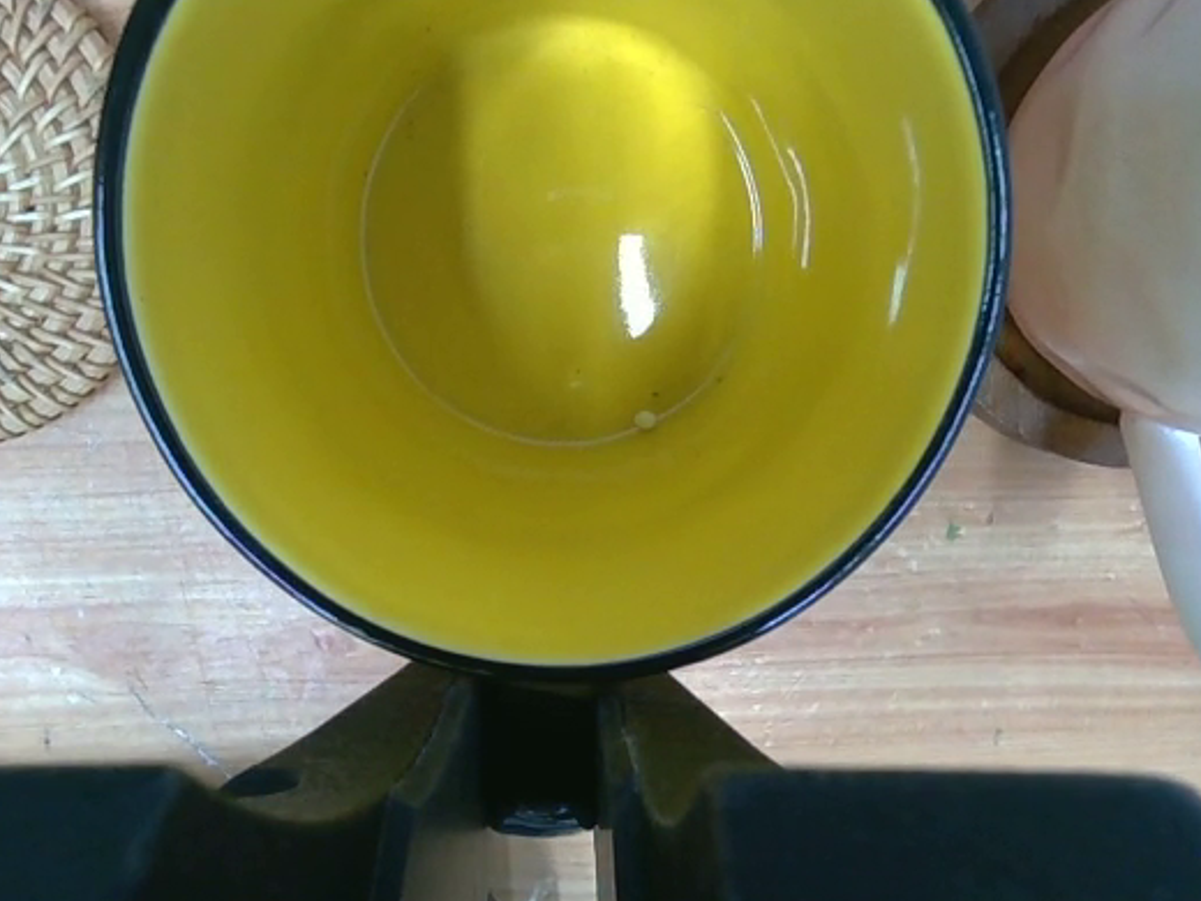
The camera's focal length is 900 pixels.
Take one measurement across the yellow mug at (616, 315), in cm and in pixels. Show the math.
Actual size ~ 8.7 cm
Endpoints: (112, 315), (996, 315)
Apparent size = 996 - 112 = 884 px
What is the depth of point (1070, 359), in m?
0.166
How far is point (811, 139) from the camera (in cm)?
11.1
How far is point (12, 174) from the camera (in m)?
0.171
